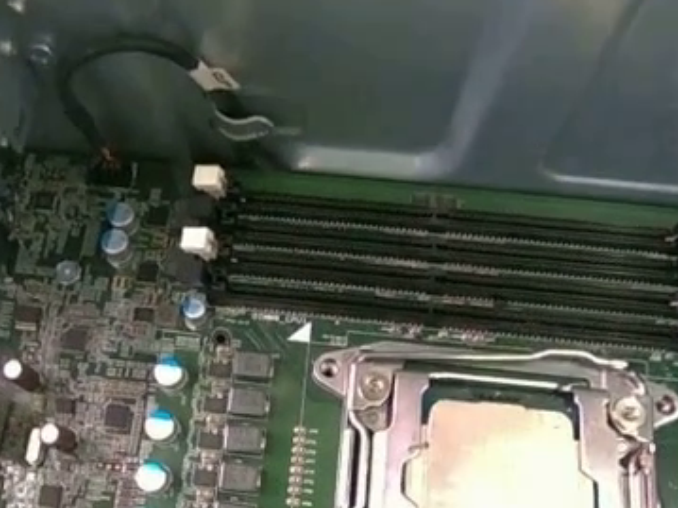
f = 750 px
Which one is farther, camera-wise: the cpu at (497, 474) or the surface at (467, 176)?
The surface at (467, 176).

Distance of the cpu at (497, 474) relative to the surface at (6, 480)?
13.5 cm.

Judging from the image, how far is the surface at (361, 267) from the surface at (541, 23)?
8.5 cm.

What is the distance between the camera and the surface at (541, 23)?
17.7 cm.

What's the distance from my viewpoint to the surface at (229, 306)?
22.2 cm.

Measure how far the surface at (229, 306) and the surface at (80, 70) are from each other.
7.9 cm.

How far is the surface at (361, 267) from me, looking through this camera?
22.8 cm.

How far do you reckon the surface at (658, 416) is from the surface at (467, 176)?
8.9 cm.

